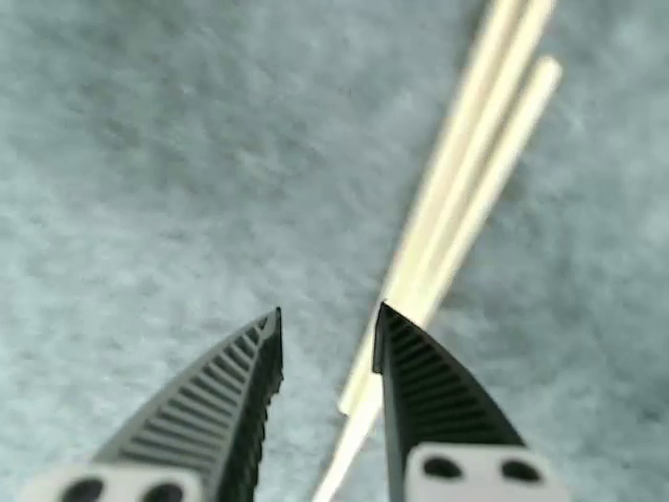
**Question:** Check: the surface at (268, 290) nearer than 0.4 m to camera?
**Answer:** Yes.

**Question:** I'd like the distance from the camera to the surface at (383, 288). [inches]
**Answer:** 7.1 in.

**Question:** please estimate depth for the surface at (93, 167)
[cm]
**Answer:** 19.0 cm.

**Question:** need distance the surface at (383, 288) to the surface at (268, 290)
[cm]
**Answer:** 4.7 cm.

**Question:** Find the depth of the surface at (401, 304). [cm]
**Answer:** 17.9 cm.

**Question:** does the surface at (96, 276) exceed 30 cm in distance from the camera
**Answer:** No.

